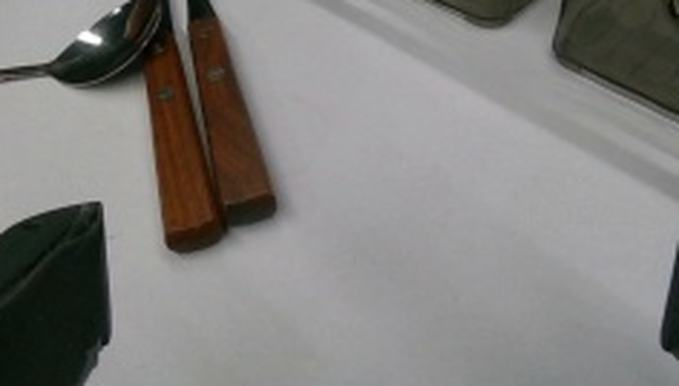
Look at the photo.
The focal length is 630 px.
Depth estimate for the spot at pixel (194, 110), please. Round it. Around 21cm
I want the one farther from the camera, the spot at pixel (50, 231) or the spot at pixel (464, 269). The spot at pixel (464, 269)
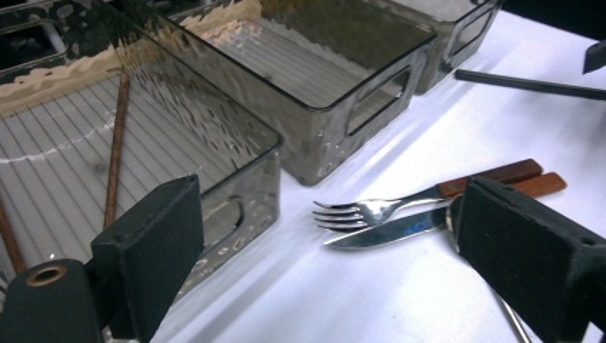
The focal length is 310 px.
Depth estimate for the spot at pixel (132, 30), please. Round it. Around 25cm
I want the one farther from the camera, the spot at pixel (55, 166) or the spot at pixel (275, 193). The spot at pixel (55, 166)
